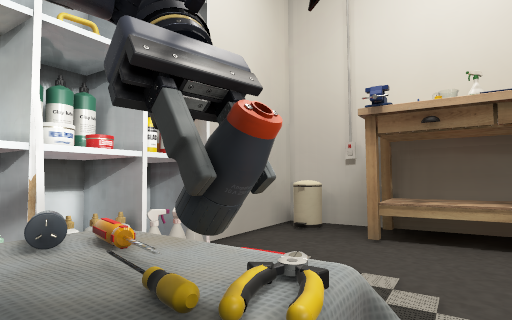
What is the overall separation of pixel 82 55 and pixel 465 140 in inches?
97.67

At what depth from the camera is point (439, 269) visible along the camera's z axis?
1.467 m

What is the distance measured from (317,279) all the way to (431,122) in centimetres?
206.2

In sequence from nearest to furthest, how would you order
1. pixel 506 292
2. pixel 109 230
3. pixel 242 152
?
pixel 242 152 → pixel 109 230 → pixel 506 292

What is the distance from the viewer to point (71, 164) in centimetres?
136.0

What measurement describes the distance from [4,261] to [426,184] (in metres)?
2.660

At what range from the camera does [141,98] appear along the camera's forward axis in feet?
0.753

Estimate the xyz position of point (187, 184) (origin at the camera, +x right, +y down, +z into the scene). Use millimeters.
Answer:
(-40, 14, 187)

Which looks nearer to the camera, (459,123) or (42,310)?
(42,310)

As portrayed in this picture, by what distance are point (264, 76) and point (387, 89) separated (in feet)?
3.563

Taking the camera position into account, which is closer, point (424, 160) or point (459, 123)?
point (459, 123)

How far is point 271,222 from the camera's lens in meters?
2.772

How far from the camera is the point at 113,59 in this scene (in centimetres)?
22.2

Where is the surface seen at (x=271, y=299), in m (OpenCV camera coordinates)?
(0.010, 0.091, 0.208)

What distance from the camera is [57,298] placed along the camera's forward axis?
214mm

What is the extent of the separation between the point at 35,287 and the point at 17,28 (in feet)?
3.397

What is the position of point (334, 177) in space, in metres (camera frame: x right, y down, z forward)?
(0.706, 0.157, 2.860)

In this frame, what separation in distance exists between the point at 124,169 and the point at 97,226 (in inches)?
35.37

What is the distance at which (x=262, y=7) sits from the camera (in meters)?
2.772

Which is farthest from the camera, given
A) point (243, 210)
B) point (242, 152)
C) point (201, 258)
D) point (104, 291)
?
point (243, 210)

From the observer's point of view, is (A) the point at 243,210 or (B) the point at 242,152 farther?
(A) the point at 243,210

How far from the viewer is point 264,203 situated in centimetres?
268.6

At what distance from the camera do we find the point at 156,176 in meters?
1.676
